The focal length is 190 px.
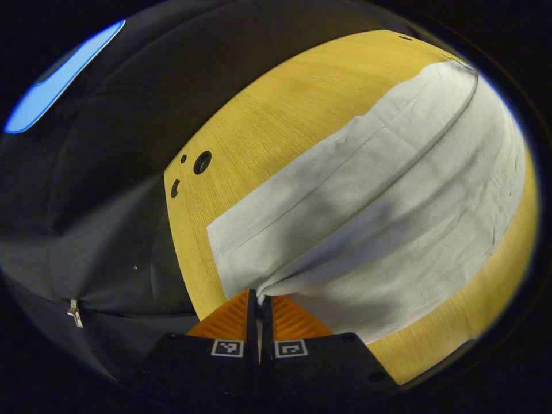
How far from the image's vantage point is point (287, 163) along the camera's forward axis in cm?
21.8

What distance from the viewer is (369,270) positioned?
135 mm

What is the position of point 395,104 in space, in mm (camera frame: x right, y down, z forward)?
(150, -143, 156)

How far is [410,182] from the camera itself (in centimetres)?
13.3

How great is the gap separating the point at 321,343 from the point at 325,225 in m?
0.124

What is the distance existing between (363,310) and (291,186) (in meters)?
0.162

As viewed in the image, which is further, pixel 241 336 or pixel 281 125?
pixel 281 125

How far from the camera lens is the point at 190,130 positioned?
0.360 m

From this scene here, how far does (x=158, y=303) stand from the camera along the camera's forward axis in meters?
0.407

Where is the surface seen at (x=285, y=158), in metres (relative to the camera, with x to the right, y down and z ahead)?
(0.012, -0.068, 0.222)

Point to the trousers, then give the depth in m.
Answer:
[383, 218], 0.141 m

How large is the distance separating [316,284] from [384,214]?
0.092 m

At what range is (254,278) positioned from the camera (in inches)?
7.49

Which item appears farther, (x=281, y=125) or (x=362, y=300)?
(x=281, y=125)

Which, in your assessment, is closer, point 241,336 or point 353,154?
point 241,336

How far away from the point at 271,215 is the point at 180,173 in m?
0.273

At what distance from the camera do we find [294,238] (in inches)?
7.38

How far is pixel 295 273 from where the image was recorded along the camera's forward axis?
0.509ft
